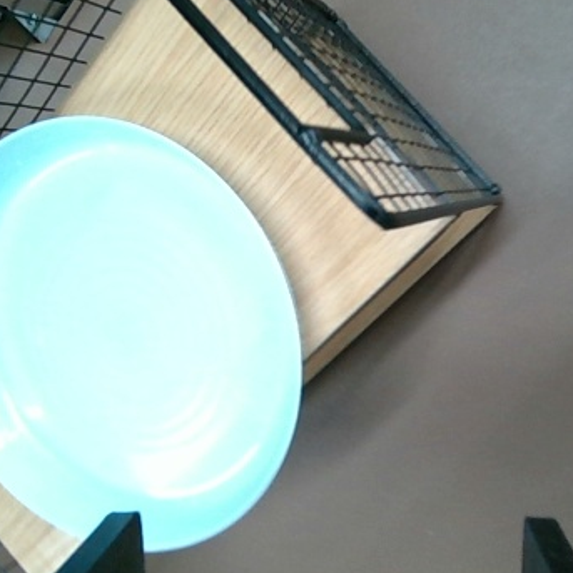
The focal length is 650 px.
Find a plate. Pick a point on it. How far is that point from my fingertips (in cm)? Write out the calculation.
Where the fingertips would meet: pixel (339, 532), depth ≈ 16.4 cm
Plate: pixel (116, 331), depth ≈ 28.9 cm
Forward = object depth − fingertip depth = 28.9 − 16.4 = 12.5 cm
Right of the fingertips ≈ -10.8 cm
Down from the fingertips ≈ -4.4 cm
Straight-line distance = √(forward² + right² + down²) = √(12.5² + (-10.8)² + (-4.4)²) = 17.1 cm
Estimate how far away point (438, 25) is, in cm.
38.6
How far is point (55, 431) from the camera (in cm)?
31.0
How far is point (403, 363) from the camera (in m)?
0.431
